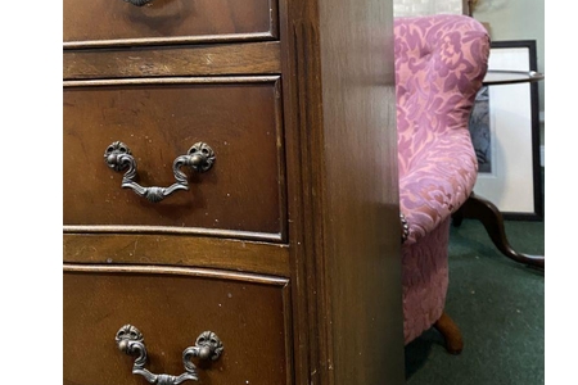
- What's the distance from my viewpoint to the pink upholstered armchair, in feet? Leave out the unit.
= 7.5
